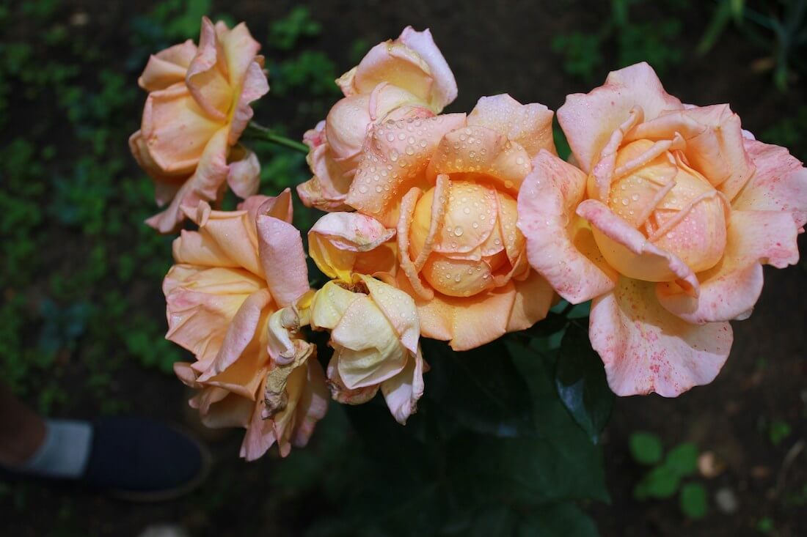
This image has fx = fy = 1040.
### how long is the rose petal near (560,231) actually, not in the image
In mm, please.
56 mm

### How long is the peach rose bloom near (245,324) in actual size, in mm?
97 mm

### the depth at the petal with pink speckles near (653,343), in mm?
405 mm

### how far away is the peach rose bloom near (245,324) from the camera in this shot
In mm, please.
405 mm

### Find the distance between the rose petal near (560,231) and the camera. In mm, please.
384 mm

